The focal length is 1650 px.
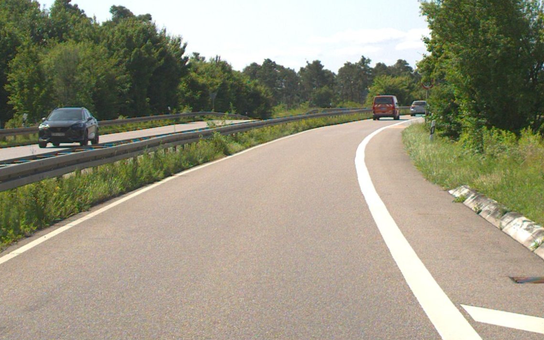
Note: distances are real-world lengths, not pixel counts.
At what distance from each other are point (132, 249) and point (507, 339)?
7.65m

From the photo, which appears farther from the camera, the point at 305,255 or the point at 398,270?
the point at 305,255

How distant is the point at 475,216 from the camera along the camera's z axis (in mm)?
22026

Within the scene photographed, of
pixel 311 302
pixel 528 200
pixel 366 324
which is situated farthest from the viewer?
pixel 528 200

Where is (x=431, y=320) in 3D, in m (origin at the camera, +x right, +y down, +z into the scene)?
(1.15, 1.07, 11.84)

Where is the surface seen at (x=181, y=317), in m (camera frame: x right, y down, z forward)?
(-0.67, 1.08, 12.19)

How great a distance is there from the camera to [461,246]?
17.7 m

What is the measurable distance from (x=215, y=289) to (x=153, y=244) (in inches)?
185

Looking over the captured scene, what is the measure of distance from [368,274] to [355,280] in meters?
0.64

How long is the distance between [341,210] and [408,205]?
1527mm

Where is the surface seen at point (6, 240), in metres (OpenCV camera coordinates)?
(-2.93, 0.77, 18.24)

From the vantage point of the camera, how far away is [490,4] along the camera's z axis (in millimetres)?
44531

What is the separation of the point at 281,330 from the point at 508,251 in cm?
601

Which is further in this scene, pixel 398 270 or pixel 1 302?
pixel 398 270

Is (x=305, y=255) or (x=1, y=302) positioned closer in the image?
(x=1, y=302)

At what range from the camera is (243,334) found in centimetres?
1129

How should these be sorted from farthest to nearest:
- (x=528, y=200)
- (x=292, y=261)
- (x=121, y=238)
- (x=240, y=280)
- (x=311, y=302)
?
1. (x=528, y=200)
2. (x=121, y=238)
3. (x=292, y=261)
4. (x=240, y=280)
5. (x=311, y=302)

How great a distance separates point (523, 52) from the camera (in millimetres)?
44185

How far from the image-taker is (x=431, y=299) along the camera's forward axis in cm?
1311

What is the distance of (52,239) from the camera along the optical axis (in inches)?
755

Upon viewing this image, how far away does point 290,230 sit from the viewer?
2028 cm

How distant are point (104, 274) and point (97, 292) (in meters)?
1.62

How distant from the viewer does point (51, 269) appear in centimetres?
1593
